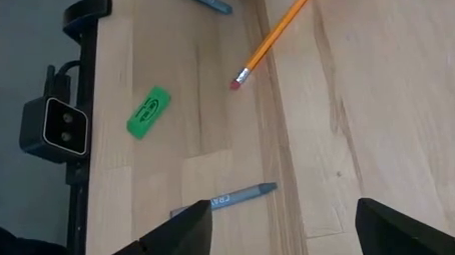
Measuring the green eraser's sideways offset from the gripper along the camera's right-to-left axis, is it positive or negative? Positive
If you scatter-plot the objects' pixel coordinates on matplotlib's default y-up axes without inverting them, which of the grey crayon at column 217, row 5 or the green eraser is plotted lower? The grey crayon
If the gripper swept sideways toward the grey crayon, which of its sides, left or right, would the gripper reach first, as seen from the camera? Right
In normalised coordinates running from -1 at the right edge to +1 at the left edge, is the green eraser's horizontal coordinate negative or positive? Positive
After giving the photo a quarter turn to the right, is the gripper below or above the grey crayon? Below
